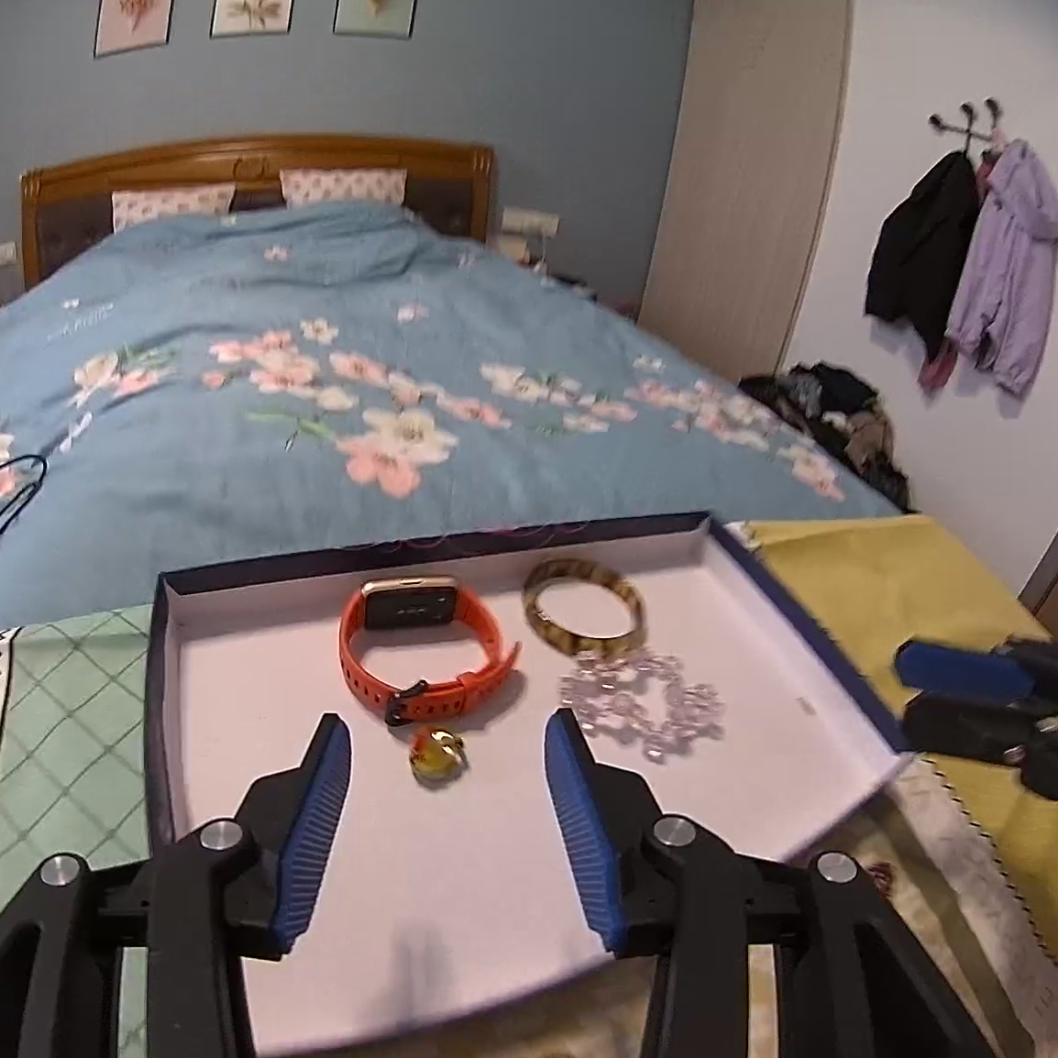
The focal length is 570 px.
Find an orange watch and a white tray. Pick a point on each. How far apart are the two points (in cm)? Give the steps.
Orange watch: pixel (427, 601), depth: about 24.0 cm
White tray: pixel (447, 904), depth: about 15.9 cm
Difference across the image: about 9.5 cm
Depth difference = 24.0 - 15.9 = 8.1 cm
Straight-line distance = sqrt(difference across the image^2 + depth difference^2) = sqrt(9.5^2 + 8.1^2) = 12.5 cm
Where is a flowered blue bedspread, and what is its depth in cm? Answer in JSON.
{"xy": [192, 399], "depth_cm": 49.2}
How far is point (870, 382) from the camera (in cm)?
133.4
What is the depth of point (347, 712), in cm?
21.2
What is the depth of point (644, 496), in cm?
52.2
